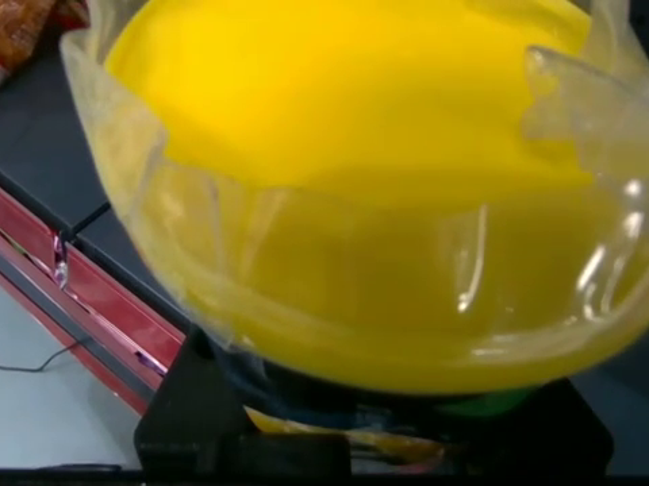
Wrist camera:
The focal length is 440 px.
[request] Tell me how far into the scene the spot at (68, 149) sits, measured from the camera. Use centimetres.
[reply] About 36.8cm.
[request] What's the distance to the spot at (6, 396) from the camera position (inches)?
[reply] About 43.8in.
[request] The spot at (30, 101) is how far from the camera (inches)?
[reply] About 15.7in.
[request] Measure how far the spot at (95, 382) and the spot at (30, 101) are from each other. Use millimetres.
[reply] About 940mm.
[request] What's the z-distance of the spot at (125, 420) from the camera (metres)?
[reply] About 1.094m.
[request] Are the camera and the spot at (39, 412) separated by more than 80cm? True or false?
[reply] True.
